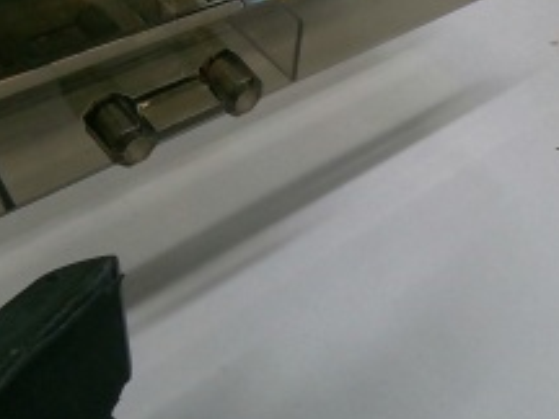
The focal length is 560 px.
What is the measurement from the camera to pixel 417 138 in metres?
0.18

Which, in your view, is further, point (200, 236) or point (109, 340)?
point (200, 236)

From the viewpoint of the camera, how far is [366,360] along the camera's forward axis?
0.436 ft

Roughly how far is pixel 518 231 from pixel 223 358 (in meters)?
0.09

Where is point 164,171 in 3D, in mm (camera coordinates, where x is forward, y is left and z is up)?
(169, 34, 11)

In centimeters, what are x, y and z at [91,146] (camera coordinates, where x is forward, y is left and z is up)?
(11.7, 3.7, 1.3)

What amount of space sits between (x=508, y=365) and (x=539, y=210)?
5.5 centimetres

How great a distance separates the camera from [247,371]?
0.13 metres

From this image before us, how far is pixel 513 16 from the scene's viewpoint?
0.23 metres

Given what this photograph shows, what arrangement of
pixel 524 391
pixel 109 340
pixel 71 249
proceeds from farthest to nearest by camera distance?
pixel 71 249 > pixel 524 391 > pixel 109 340

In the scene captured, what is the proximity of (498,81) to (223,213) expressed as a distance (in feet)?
0.38

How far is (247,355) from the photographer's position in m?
0.13

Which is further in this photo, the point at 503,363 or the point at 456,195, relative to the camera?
the point at 456,195

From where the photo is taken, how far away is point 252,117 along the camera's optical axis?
0.18m

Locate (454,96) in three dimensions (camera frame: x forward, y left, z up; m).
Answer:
(0.196, -0.061, 0.039)

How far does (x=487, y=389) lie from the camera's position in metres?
0.13

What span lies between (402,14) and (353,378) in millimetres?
98

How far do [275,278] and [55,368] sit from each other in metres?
0.08

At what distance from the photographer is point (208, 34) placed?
0.12 metres

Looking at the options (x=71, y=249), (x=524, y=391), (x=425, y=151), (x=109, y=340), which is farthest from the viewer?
(x=425, y=151)

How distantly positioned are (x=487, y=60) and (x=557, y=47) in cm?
3.3

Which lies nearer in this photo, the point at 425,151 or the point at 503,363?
the point at 503,363

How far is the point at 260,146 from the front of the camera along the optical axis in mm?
177
